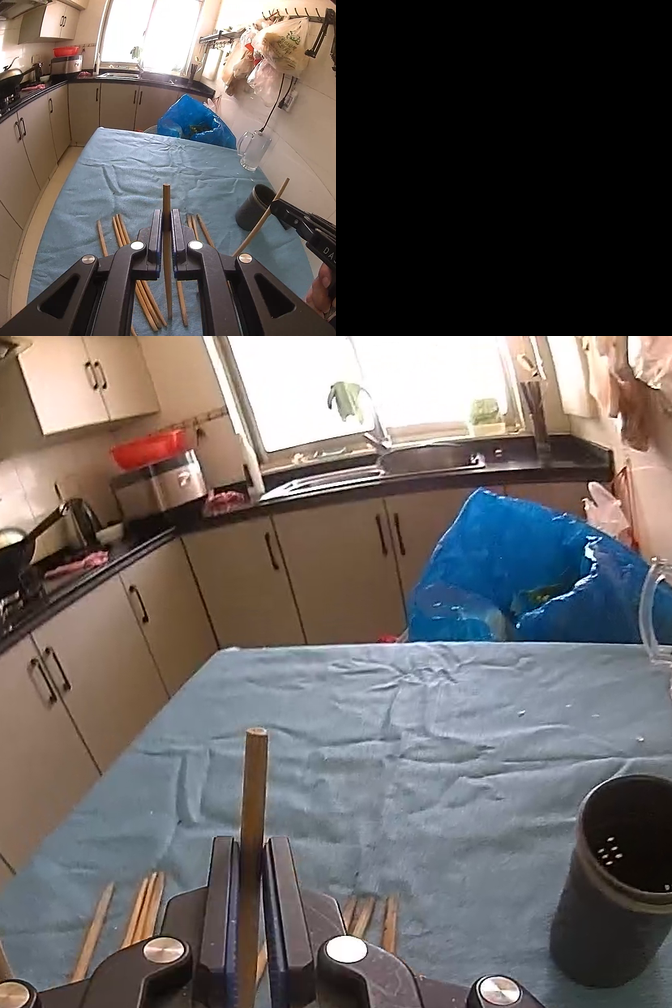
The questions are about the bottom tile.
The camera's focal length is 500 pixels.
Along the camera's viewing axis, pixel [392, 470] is 149 centimeters out.
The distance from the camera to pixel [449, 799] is 38 centimeters.
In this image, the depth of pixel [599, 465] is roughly 120 centimeters.
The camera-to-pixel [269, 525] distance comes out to 156 centimeters.
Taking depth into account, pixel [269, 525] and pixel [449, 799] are 134 centimeters apart.
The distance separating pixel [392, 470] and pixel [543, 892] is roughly 143 centimeters.
